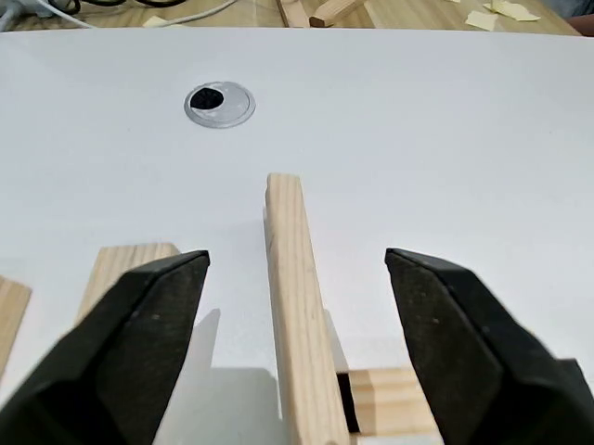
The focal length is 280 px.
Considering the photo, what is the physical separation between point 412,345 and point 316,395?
0.039m

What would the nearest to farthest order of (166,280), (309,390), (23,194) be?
(166,280) < (309,390) < (23,194)

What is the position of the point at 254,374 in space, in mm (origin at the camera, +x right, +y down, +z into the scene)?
(-21, 69, 144)

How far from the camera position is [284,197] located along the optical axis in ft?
0.484

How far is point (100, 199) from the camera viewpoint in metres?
0.188

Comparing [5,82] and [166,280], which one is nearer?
[166,280]

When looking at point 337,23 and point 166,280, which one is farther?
point 337,23

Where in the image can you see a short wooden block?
(394,400)

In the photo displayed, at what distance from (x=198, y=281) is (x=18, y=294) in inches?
4.86

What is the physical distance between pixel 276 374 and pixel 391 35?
364 mm

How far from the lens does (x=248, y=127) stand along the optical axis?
23.1 centimetres

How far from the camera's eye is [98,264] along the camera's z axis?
14.2 centimetres

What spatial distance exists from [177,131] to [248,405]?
7.91 inches

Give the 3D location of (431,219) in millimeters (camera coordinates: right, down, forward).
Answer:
(95, -14, 198)

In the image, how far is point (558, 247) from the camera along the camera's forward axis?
0.193 meters

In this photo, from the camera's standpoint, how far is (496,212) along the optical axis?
0.671 ft

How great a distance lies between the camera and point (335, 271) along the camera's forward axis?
174 millimetres

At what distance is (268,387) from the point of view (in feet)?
0.465
